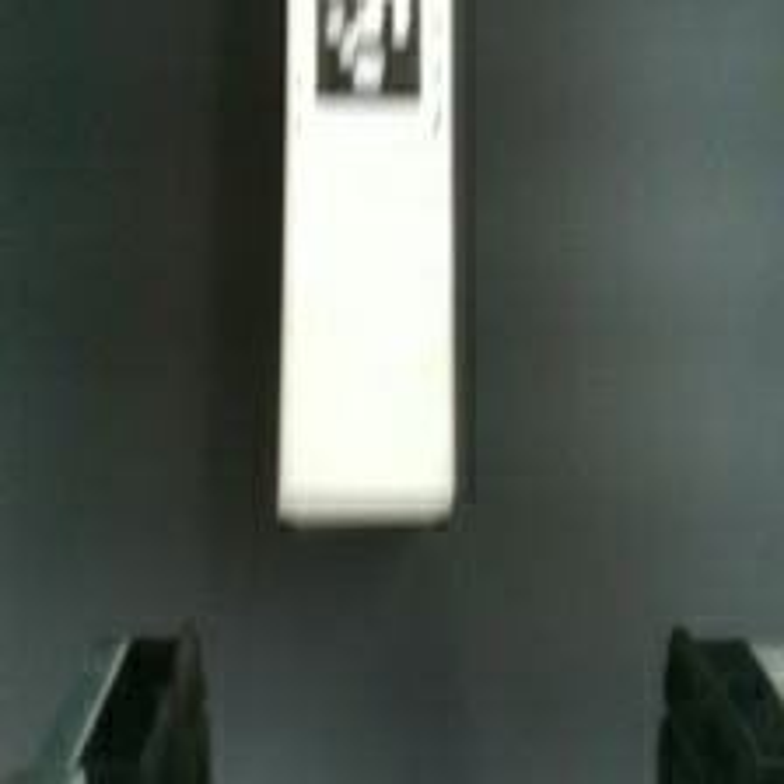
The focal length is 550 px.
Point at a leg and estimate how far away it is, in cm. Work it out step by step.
Pixel: (369, 299)
Edge pixels: (285, 264), (453, 264)
Size in the image = 453 − 285 = 168 px
True size ≈ 3.1 cm
Distance from the camera = focal length × true size / size in the image = 550 × 3.1 / 168 = 10.1 cm
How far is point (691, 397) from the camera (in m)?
0.134
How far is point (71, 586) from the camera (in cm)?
12.2
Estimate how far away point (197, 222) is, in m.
0.130
